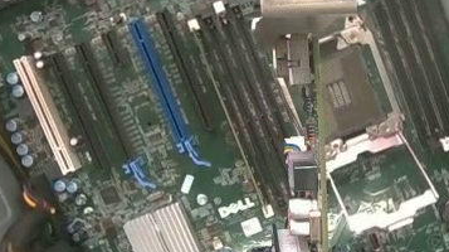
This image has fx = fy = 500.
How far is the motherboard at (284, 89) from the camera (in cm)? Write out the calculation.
Actual span ≈ 30.5 cm
Edges: (55, 190), (444, 19)
Span in pixels = √((444 - 55)² + (190 - 19)²) = 425 px
Distance from the camera = focal length · actual span / span in pixels = 500 · 30.5 / 425 = 35.9 cm
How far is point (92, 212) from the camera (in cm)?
36.0
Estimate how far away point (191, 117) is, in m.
0.355
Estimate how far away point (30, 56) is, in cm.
33.8
